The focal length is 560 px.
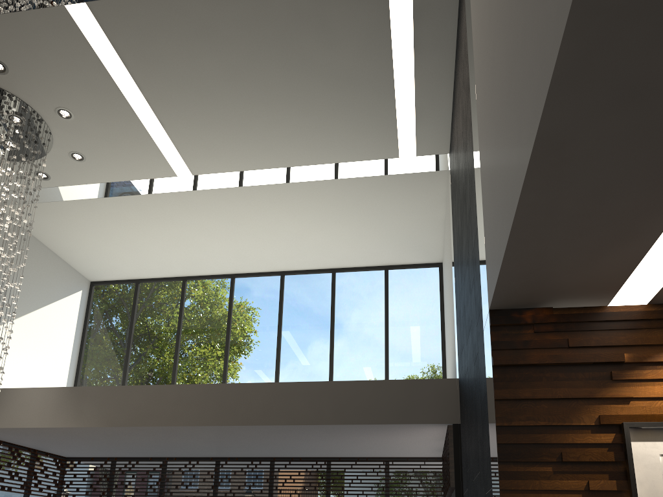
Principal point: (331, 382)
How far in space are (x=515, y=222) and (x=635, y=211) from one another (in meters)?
0.45

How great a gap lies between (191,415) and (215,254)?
3.47 metres

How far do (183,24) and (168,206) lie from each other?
294 centimetres

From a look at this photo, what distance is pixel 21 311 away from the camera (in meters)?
8.17

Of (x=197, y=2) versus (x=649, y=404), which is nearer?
(x=649, y=404)

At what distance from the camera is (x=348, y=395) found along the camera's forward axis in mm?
6160

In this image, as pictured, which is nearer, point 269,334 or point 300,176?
point 300,176

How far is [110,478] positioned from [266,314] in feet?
11.8

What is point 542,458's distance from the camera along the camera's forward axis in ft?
9.24

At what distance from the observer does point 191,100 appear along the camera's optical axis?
5.80 m

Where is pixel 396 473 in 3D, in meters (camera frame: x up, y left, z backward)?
(-1.32, -0.95, -8.14)

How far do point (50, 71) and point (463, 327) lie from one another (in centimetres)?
473

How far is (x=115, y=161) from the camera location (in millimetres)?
6763

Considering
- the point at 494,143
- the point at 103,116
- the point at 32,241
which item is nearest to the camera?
the point at 494,143

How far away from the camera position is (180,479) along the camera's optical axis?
8.61m

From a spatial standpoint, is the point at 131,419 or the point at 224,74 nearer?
the point at 224,74

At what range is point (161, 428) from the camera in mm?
6527

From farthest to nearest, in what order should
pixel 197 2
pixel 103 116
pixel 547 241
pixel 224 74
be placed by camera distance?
pixel 103 116 → pixel 224 74 → pixel 197 2 → pixel 547 241

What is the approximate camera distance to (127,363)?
30.6 ft

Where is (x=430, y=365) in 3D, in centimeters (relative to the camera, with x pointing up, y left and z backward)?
(26, -151, -851)

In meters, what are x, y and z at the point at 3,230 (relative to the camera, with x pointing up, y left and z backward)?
(2.15, 4.61, -7.85)

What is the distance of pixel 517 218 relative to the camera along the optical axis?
7.32 feet

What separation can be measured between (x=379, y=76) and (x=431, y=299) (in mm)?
3930
